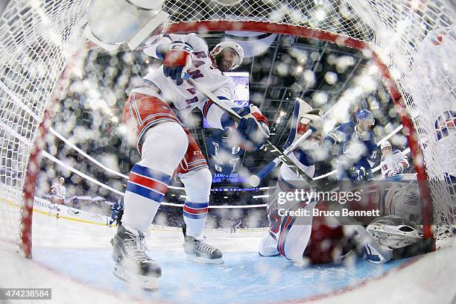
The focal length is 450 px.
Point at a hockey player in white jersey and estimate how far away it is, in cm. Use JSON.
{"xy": [177, 147], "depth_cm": 224.8}
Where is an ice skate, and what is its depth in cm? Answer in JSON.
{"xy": [134, 259], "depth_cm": 216.5}
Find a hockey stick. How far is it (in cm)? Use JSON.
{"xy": [260, 128], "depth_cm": 240.4}
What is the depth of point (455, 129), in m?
2.561
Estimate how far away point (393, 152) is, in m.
2.776
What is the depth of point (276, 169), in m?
2.495
